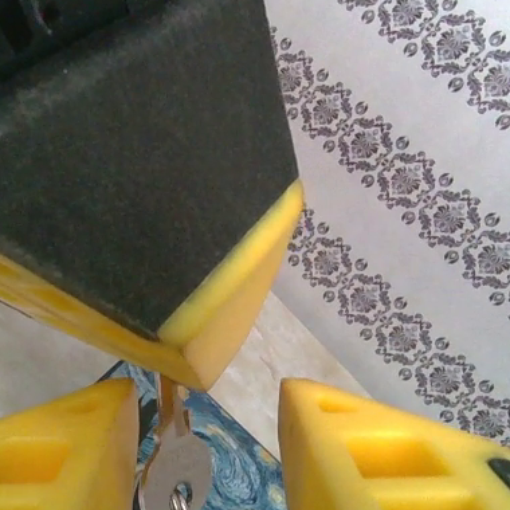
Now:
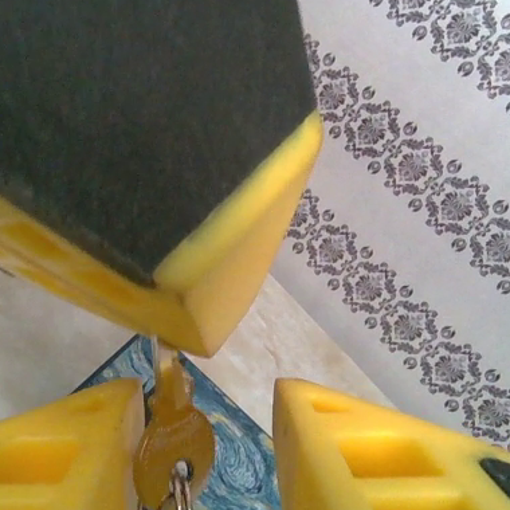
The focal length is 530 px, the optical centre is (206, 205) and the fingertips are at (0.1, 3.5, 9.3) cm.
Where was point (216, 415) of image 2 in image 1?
[212, 427]
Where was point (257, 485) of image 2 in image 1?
[252, 496]
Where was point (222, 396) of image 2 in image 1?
[218, 409]
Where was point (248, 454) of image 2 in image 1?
[244, 466]
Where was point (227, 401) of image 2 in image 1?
[223, 414]
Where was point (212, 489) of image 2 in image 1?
[208, 501]
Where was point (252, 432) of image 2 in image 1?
[248, 444]
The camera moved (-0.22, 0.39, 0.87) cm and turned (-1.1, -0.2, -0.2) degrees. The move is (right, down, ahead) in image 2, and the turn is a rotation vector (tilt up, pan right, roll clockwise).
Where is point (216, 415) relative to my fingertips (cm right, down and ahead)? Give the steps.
Match in image 1: (212, 427)
Lens distortion: small
Without the rotation = (212, 427) rotated by (1.1, 0.2, 0.2) degrees = (213, 415)
Shift in x = 213 - 216 = -3 px, too small to triangulate
Depth ≈ 32.1 cm
Right of the camera = (x - centre x) × depth / focal length = (216 - 206) × 32.1 / 530 = 0.6 cm
Down from the camera = (y - centre y) × depth / focal length = (415 - 205) × 32.1 / 530 = 12.7 cm
From the fingertips = (right, down, depth) - fingertips = (0.6, 12.7, 32.1) - (0.1, 3.5, 9.3) = (0.5, 9.2, 22.8) cm
Between the fingers? no
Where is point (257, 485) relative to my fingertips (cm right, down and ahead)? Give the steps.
Match in image 1: (252, 496)
Lens distortion: small
Without the rotation = (252, 496) rotated by (1.1, 0.2, 0.2) degrees = (252, 483)
Shift in x = 252 - 257 = -5 px, too small to triangulate
Depth ≈ 29.9 cm
Right of the camera = (x - centre x) × depth / focal length = (257 - 206) × 29.9 / 530 = 2.9 cm
Down from the camera = (y - centre y) × depth / focal length = (485 - 205) × 29.9 / 530 = 15.8 cm
From the fingertips = (right, down, depth) - fingertips = (2.9, 15.8, 29.9) - (0.1, 3.5, 9.3) = (2.8, 12.3, 20.6) cm
Between the fingers? no
